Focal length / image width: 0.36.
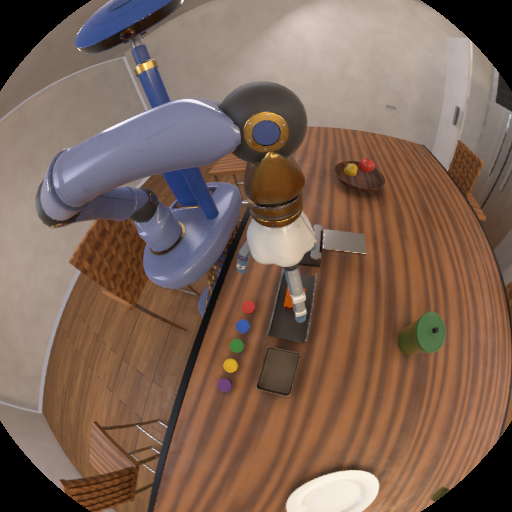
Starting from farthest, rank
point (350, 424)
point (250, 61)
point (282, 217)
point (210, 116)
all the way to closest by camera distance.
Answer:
1. point (250, 61)
2. point (350, 424)
3. point (282, 217)
4. point (210, 116)

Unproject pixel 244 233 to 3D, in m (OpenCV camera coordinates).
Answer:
(-0.044, -0.087, 0.703)

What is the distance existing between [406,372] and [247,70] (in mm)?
3886

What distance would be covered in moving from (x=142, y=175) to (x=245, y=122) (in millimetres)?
99

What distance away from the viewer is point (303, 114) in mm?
103

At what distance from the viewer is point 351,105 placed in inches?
80.90

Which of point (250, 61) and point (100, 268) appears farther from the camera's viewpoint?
point (250, 61)

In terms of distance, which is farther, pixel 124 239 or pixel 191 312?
pixel 191 312

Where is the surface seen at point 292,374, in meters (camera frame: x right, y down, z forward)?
(0.094, 0.306, 0.399)

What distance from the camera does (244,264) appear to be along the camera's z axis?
0.32 metres

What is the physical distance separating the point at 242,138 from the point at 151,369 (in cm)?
183.6

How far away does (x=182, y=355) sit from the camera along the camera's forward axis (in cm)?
129.6

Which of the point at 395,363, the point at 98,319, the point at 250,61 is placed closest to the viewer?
the point at 395,363

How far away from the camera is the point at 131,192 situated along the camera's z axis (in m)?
0.38

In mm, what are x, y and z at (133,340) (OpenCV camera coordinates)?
(-1236, 853, 1428)

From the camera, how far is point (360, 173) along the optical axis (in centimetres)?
78.2

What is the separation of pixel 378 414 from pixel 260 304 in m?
0.49

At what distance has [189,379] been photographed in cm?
43.0

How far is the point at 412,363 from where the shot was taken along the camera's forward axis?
0.32 meters

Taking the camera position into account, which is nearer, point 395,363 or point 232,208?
point 395,363

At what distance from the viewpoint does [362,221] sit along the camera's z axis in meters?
0.63

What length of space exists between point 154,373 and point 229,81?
14.070ft
